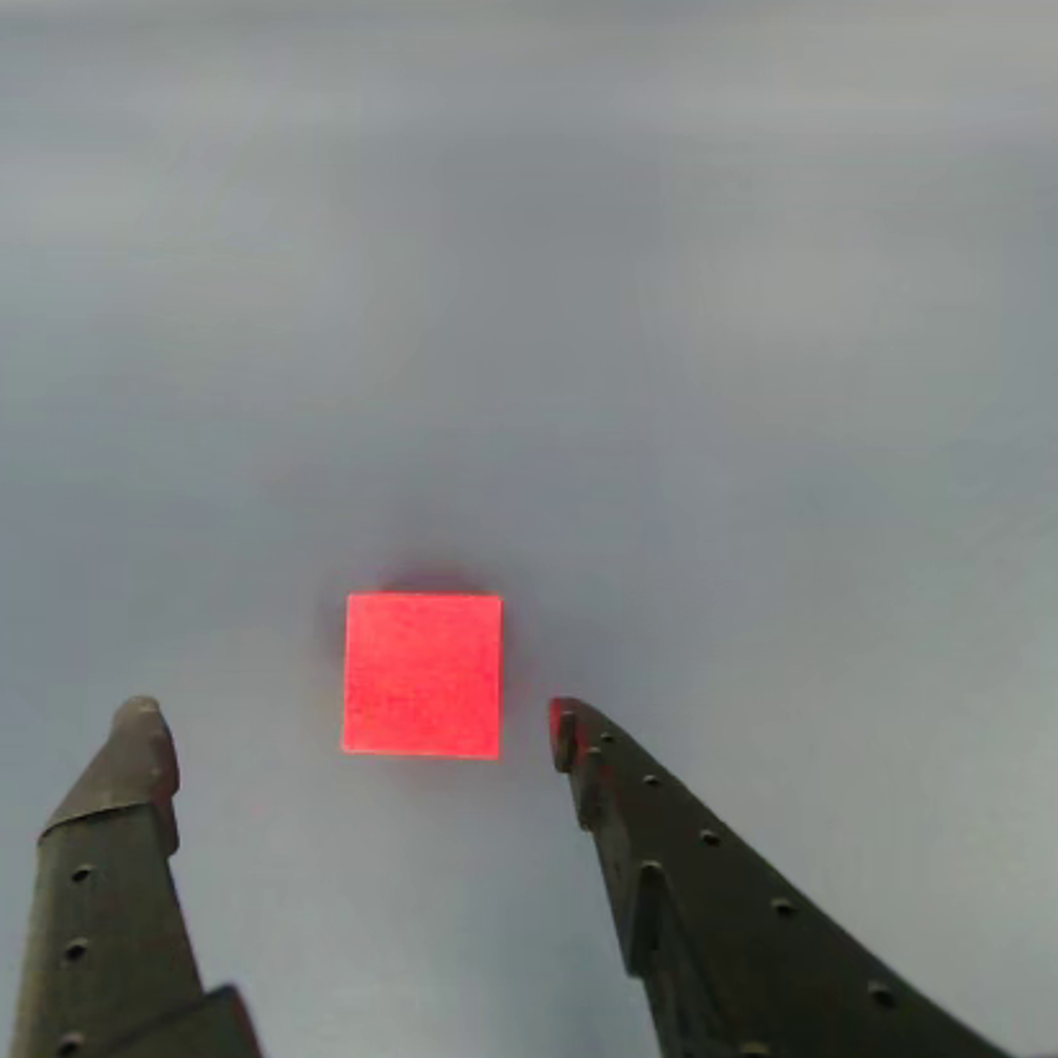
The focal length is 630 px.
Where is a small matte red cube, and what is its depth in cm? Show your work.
Location: (422, 668)
Opposite edges: (422, 591), (422, 756)
Span in pixels = 756 - 591 = 165 px
Physical span ≈ 3.4 cm
Distance = focal length · physical span / span in pixels = 630 · 3.4 / 165 = 13.0 cm
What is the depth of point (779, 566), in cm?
16.4
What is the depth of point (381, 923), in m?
0.16
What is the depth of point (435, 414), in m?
0.17
